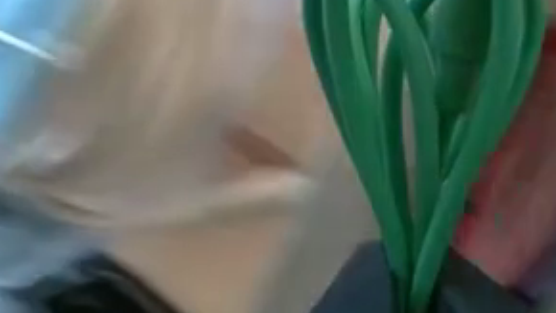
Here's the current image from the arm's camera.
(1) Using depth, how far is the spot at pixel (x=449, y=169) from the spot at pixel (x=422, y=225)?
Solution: 9 millimetres
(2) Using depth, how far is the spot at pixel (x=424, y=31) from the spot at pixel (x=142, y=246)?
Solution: 247 millimetres
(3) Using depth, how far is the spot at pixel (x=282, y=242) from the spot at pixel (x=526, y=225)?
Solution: 112 millimetres
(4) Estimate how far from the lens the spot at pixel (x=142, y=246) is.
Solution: 316 millimetres
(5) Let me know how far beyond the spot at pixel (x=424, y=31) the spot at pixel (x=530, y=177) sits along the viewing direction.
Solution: 90 millimetres
